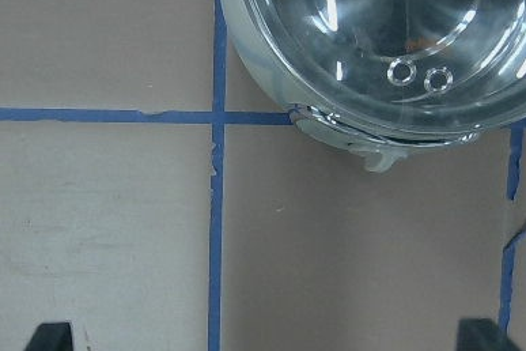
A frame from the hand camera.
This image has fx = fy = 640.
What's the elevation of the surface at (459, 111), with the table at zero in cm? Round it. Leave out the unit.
14
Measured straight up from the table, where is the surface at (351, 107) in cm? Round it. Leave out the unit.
14
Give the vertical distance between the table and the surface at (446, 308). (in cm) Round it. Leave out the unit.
0
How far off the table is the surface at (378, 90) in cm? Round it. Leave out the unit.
13
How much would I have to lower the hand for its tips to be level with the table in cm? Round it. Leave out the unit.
35
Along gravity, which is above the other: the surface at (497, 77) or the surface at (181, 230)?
surface at (497, 77)
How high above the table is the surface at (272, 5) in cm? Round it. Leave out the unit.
13
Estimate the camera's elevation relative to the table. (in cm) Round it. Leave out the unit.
51
